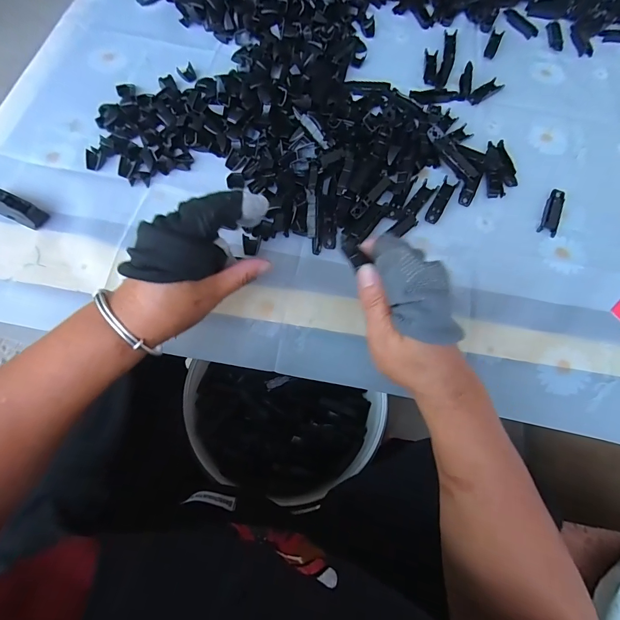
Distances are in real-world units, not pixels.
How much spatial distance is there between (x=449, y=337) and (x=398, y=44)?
18.29 inches

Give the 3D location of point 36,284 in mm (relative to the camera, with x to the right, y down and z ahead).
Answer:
(-275, -25, 366)

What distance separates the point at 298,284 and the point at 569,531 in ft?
1.44

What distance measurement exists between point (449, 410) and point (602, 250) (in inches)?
11.31

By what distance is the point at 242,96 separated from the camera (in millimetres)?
433

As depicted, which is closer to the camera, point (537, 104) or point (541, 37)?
point (537, 104)

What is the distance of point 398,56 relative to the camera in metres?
0.50

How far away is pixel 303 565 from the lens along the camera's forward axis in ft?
0.75

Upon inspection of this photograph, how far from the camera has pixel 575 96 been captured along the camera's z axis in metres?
0.50

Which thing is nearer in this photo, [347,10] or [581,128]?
[581,128]

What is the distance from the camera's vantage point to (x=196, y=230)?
0.25 m

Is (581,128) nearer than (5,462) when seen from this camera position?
No

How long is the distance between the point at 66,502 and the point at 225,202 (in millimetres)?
333

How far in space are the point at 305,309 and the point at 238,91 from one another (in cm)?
28.1

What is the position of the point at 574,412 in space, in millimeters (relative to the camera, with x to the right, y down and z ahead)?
(256, 99, 351)

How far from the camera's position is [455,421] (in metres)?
0.26

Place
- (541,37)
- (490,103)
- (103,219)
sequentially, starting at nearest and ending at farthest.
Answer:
(103,219), (490,103), (541,37)

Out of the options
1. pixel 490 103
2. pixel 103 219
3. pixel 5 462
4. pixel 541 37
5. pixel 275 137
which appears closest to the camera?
pixel 5 462

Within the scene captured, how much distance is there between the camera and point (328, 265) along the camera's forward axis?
1.232 ft

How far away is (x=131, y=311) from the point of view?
0.835 feet

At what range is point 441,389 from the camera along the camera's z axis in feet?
0.86

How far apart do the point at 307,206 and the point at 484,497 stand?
0.29 metres

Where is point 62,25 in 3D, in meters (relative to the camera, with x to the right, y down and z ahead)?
(-0.335, -0.385, 0.492)
